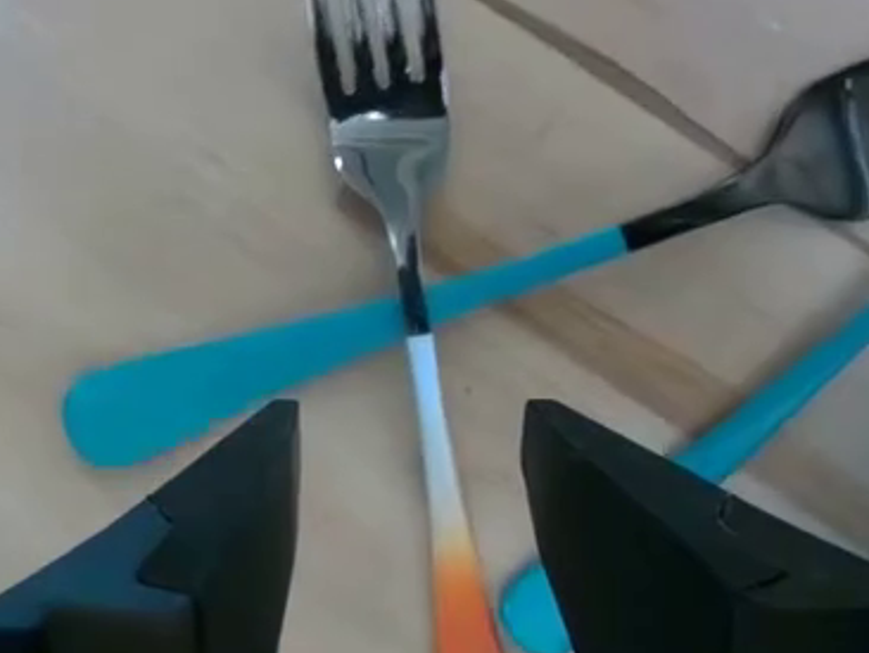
What is the forward (approach-axis) distance from the jaw tips to the orange-and-white-handled fork at column 440, row 468? (in inches) Digits only.
1.3
The teal-handled fork at column 290, row 362 left of the gripper?
yes
How far is the orange-and-white-handled fork at column 440, row 468 displaced sideways from the gripper fingers? (in inches) Digits only. Positive means right.
+0.2
What's the forward offset of the teal-handled fork at column 290, row 362 from the fingertips along the tool axis? (in inches) Digits only.
1.6
vertical offset, wrist-cam image, gripper line to the orange-and-white-handled fork at column 440, row 468
(in inches) Digits only. Count down as positive.
+1.0
